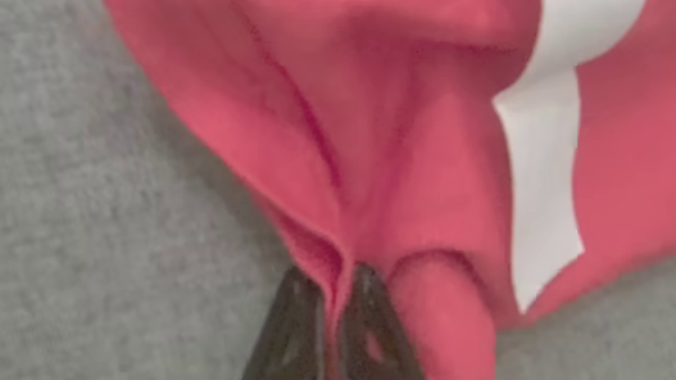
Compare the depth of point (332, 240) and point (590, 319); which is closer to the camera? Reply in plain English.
The nearer one is point (332, 240).
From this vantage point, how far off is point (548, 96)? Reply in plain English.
3.9 inches from the camera.
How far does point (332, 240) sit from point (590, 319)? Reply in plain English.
Estimated: 2.6 inches.
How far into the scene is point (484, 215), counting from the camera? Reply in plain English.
3.9 inches.
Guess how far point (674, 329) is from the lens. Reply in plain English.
I'd estimate 5.5 inches.
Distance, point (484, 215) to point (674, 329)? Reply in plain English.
Close to 2.8 inches.
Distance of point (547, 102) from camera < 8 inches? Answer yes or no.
yes
